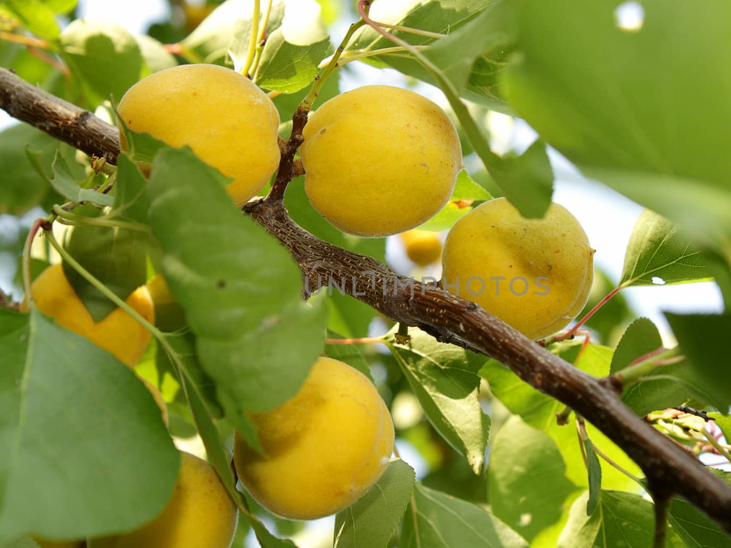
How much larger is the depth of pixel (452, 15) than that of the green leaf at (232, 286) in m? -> 0.105
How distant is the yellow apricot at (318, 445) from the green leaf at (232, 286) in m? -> 0.071
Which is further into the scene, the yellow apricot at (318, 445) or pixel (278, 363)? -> yellow apricot at (318, 445)
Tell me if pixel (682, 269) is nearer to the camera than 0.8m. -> Yes.
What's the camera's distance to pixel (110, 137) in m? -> 0.365
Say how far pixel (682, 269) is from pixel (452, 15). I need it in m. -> 0.123
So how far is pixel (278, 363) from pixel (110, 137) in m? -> 0.160
